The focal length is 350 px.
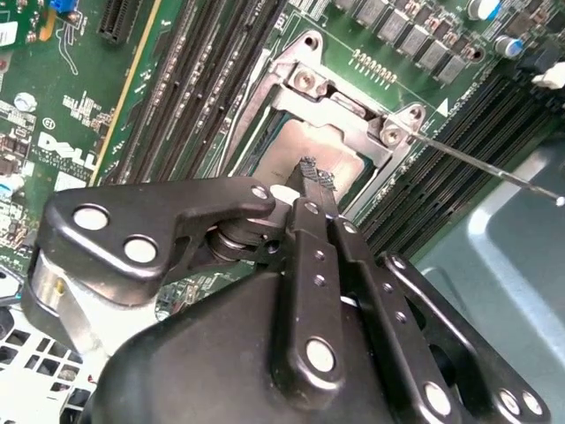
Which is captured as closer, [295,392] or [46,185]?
[295,392]

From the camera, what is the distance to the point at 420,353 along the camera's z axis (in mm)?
75

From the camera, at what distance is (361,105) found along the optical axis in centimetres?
15.0

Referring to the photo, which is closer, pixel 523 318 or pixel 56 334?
pixel 56 334

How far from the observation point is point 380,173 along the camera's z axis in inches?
6.69

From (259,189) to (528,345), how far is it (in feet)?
0.40

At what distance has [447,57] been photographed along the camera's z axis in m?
0.14

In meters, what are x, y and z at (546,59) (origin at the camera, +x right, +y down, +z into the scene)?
(0.099, -0.056, 0.130)

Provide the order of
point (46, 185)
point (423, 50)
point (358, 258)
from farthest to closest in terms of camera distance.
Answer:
point (46, 185) > point (423, 50) > point (358, 258)

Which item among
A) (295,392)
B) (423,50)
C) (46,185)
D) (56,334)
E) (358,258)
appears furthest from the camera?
(46,185)

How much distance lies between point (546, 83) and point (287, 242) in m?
0.12

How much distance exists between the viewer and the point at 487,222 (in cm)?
17.9

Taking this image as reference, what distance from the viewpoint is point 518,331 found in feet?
0.46

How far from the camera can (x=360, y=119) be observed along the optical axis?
0.15 meters

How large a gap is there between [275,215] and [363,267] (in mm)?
33

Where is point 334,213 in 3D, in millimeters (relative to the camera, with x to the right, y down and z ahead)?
(20, 1, 133)

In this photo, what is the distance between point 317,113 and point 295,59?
0.91 inches

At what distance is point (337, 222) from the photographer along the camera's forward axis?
0.415 ft

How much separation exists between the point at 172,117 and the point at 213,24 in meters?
0.04

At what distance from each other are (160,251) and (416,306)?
0.259 feet

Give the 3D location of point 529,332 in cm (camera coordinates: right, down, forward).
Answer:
(9.8, 4.8, 13.7)

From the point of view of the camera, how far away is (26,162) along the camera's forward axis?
16.5 centimetres

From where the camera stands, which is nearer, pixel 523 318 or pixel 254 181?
pixel 254 181
